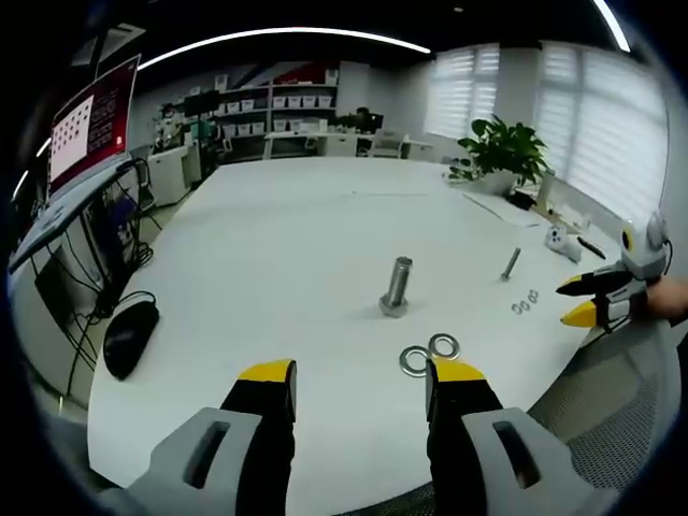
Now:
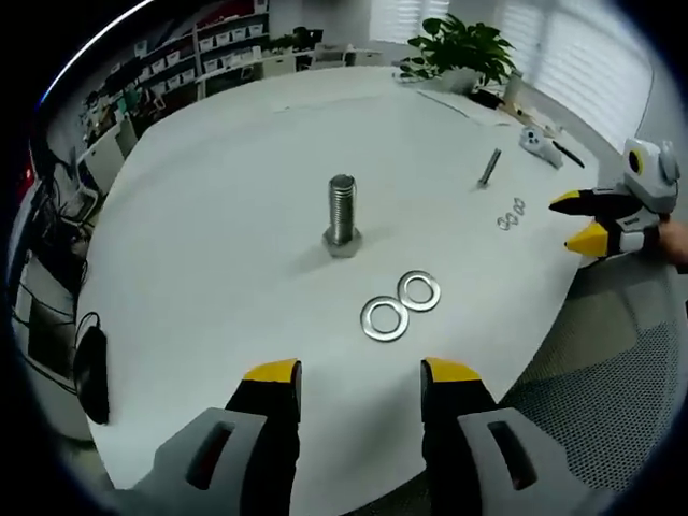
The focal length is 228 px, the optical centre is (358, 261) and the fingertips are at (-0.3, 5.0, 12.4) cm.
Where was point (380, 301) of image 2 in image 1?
[415, 349]
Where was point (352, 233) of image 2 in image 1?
[401, 301]
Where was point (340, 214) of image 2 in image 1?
[397, 284]
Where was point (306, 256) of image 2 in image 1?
[365, 311]
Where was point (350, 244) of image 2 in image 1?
[399, 308]
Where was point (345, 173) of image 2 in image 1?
[406, 256]
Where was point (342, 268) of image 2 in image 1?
[390, 324]
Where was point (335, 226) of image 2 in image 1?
[392, 292]
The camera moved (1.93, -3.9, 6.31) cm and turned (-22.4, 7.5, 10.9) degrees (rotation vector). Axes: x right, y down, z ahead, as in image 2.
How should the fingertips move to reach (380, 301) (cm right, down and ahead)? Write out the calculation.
In image 1: (415, 349)
Lens distortion: too large to triangulate
Depth: about 17.5 cm
Right of the camera = (x - centre x) * depth / focal length = (380 - 358) * 17.5 / 228 = 1.7 cm
Down from the camera = (y - centre y) * depth / focal length = (301 - 261) * 17.5 / 228 = 3.1 cm
Offset = (right, down, depth) - fingertips = (1.7, 3.1, 17.5) - (-0.3, 5.0, 12.4) = (2.0, -1.9, 5.1) cm
Between the fingers? no
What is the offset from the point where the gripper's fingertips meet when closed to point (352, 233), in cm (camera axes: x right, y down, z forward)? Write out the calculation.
In image 1: (401, 301)
Lens distortion: small
With the camera's turn undone = (401, 301) rotated by (22.4, -7.5, -10.9) degrees = (369, 205)
Disparity in y = 205 - 233 = -28 px
Pixels from centre = 205 - 261 = -56 px
Depth = (focal length * move down - pixels from centre * move ahead) / disparity = (228 * (-3.9) - (-56) * 6.31) / (-28) = (-889.2 - (-353.36)) / (-28) = -535.84 / (-28) = 19.1 cm
Right of the camera = (x - centre x) * depth / focal length = (352 - 358) * 19.1 / 228 = -0.5 cm
Down from the camera = (y - centre y) * depth / focal length = (233 - 261) * 19.1 / 228 = -2.3 cm
Offset = (right, down, depth) - fingertips = (-0.5, -2.3, 19.1) - (-0.3, 5.0, 12.4) = (-0.2, -7.3, 6.7) cm
Between the fingers? no
